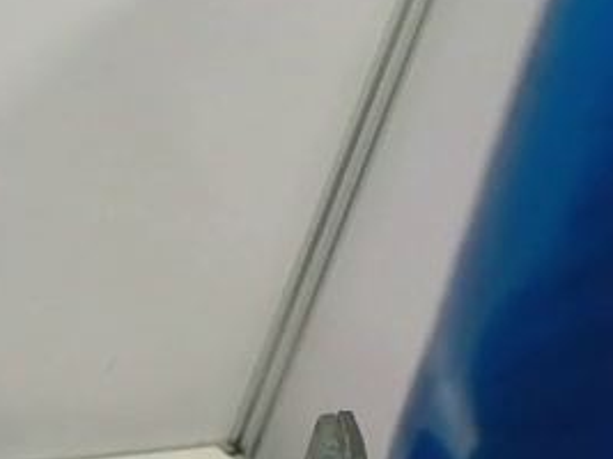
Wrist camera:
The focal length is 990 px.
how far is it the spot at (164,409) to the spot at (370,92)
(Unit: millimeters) about 395mm
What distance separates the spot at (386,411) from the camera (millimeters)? about 1039mm
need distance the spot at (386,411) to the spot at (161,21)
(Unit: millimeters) about 451mm
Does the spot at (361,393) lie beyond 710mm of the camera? yes
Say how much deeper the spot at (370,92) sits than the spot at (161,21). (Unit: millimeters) about 221mm
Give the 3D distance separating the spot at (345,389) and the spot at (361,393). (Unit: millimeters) about 22mm
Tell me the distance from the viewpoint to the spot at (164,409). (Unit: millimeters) about 1031mm
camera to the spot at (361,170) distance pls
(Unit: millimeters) about 1083mm
